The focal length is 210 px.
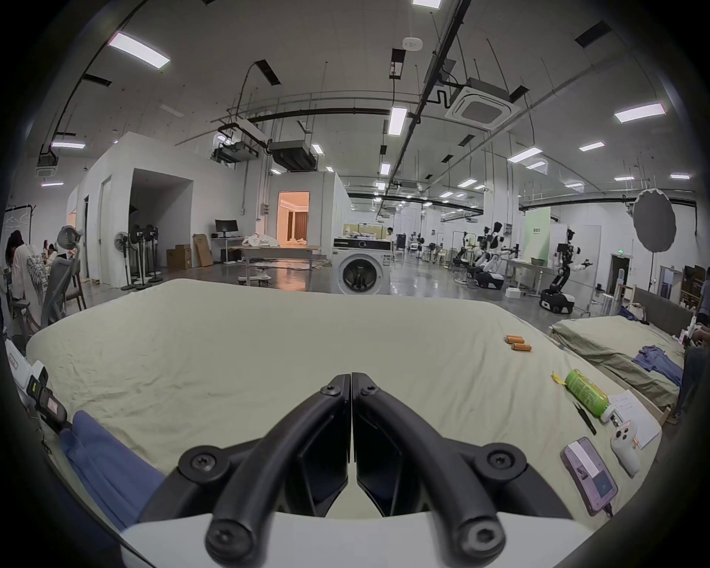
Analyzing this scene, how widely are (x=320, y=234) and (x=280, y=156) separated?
2.872m

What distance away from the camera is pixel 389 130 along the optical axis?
3.954 meters

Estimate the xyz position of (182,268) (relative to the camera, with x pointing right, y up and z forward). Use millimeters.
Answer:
(-4496, 425, 4243)

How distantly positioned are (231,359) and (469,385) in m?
0.552

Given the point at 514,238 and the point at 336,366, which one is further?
the point at 514,238

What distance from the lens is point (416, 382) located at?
410 millimetres

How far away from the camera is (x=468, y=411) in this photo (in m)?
0.310

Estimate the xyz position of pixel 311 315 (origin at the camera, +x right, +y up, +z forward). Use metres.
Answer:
(-0.163, -0.114, 0.766)

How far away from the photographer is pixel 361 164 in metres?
8.041

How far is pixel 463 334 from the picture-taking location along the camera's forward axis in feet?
2.106

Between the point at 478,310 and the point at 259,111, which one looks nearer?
the point at 478,310

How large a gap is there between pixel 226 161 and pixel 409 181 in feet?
22.622

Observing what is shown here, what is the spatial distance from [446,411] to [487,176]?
805.1 centimetres

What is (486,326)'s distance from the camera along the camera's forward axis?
717 mm

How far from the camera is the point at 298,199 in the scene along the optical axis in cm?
704.8

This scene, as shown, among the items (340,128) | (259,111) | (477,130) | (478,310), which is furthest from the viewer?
(340,128)

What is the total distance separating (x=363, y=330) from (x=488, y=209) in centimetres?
743.9

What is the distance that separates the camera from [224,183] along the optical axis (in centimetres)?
525.4

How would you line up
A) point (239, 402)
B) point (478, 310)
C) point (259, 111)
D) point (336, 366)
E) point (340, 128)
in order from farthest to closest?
point (340, 128) > point (259, 111) > point (478, 310) > point (336, 366) > point (239, 402)

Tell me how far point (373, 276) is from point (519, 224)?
6618mm

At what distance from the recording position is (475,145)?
626.6cm

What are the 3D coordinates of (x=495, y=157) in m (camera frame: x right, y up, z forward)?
(4.799, 4.352, 5.267)
